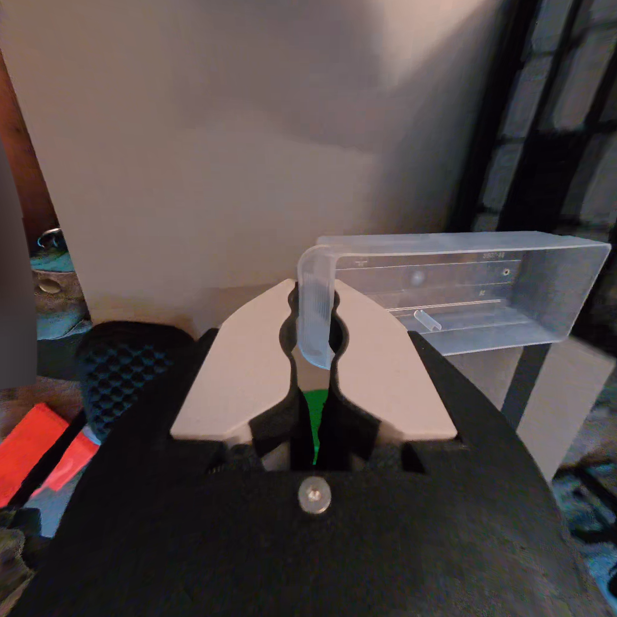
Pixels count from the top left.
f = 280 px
The depth of the cabinet near [576, 112] is 18.5 centimeters.
From the viewpoint of this photo, the spot at pixel [536, 9] is 21.9 centimeters away.
Of the spot at pixel [377, 182] and the spot at pixel [309, 293], the one nearer the lens is the spot at pixel [309, 293].
From where the picture was taken, the spot at pixel [615, 440] is about 183.4 centimeters away.
